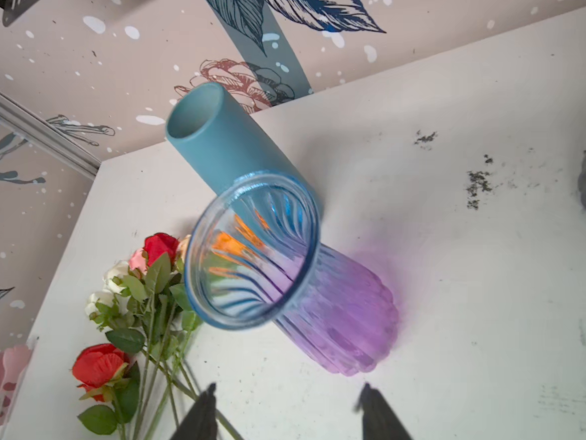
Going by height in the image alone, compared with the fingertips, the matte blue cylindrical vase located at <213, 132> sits higher.
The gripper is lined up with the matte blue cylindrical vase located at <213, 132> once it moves 6.6 cm left and 1.1 cm up.
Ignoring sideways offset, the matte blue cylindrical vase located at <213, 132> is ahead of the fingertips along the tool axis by 24.2 cm.
